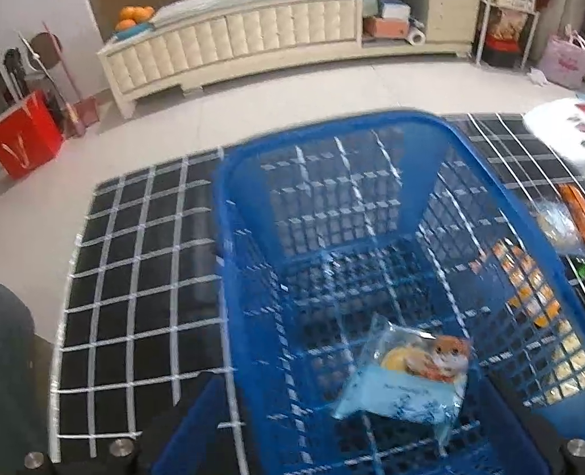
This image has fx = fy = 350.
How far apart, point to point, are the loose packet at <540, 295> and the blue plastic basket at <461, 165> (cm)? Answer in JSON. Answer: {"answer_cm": 10.7}
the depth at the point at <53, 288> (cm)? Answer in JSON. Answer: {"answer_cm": 96.3}
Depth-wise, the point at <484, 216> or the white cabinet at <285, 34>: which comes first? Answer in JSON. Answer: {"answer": "point at <484, 216>"}
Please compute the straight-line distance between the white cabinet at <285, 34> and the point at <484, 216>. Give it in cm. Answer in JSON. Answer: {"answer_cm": 144.4}
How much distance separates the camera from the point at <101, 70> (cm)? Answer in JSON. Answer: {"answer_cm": 158.6}
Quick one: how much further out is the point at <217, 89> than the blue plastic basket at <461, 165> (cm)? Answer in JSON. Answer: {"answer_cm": 127.0}
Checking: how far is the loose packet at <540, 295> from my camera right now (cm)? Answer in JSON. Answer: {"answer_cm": 16.3}
